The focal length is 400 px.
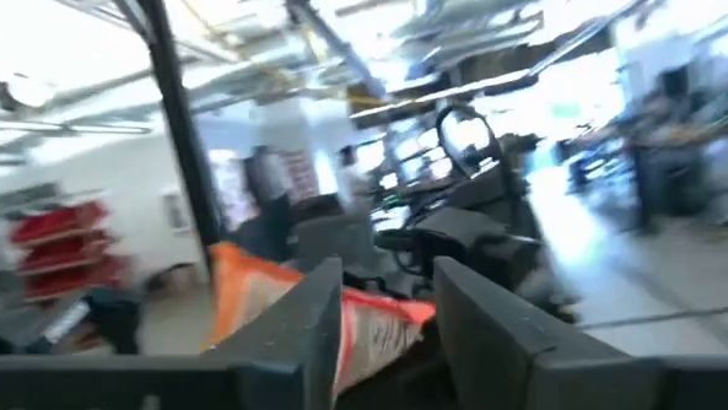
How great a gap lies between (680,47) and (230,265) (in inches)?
222.49

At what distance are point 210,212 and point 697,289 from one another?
3583 millimetres

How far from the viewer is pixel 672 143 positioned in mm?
4429

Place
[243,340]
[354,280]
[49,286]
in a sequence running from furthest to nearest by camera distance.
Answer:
1. [49,286]
2. [354,280]
3. [243,340]

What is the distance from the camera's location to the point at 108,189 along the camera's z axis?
475.3 centimetres

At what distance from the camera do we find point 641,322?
105.49 inches

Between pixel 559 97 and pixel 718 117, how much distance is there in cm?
155.3

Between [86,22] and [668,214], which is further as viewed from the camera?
[668,214]

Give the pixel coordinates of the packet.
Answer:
[376,330]

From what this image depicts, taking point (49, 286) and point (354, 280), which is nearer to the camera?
point (354, 280)

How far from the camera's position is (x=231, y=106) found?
4.914m

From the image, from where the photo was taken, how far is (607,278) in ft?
11.297

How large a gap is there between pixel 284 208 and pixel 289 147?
2.594 ft

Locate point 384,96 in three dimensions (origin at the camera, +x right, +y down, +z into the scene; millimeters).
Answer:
(274, -1446, 5291)

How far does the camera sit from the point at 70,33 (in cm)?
349.5

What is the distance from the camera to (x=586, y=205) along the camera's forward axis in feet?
17.412

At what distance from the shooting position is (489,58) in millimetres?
5182

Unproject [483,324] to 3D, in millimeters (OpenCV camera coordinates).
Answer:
(22, 22, 75)
